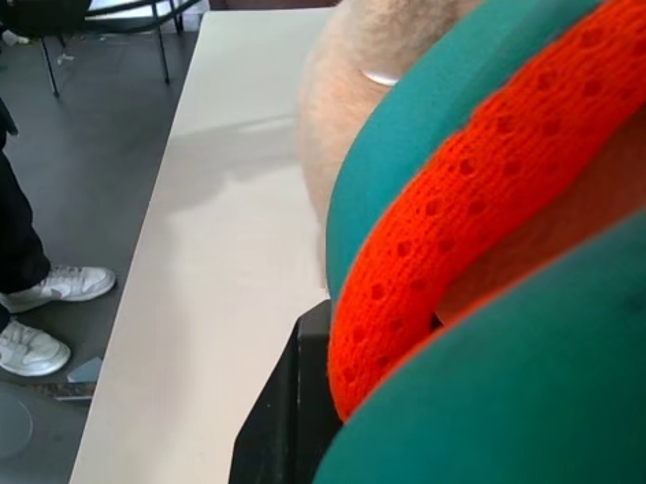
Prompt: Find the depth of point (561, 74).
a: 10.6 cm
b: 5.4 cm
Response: b

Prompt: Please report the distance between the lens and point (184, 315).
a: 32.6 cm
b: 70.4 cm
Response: a

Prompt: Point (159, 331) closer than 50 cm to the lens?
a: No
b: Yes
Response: b

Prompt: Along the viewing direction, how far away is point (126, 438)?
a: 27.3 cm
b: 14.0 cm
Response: a

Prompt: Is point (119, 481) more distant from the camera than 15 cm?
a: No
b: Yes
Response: b

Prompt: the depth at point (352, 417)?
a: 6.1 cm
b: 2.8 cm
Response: a

